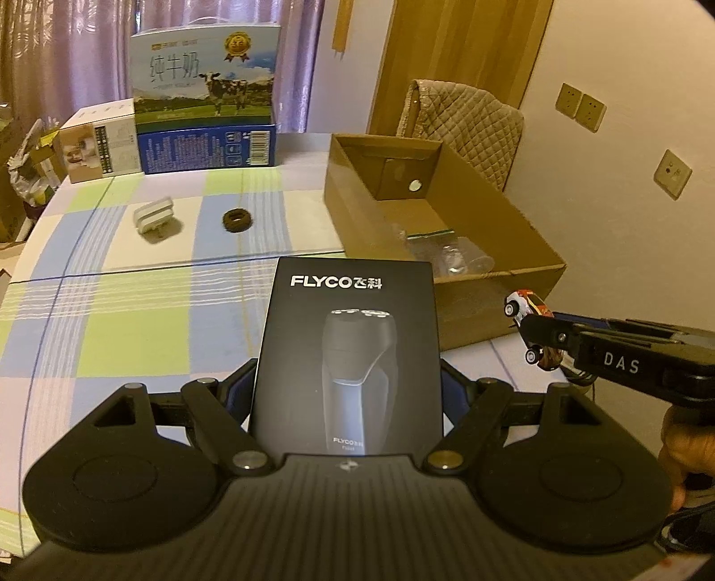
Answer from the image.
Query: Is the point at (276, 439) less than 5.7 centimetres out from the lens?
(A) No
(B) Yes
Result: (A)
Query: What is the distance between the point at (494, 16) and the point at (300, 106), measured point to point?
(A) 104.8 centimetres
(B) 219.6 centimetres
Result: (A)
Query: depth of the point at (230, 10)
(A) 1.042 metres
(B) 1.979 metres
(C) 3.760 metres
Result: (A)
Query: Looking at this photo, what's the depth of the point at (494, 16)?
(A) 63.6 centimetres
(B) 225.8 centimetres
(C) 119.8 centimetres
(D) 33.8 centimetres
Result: (A)
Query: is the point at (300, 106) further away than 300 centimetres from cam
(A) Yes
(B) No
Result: (B)
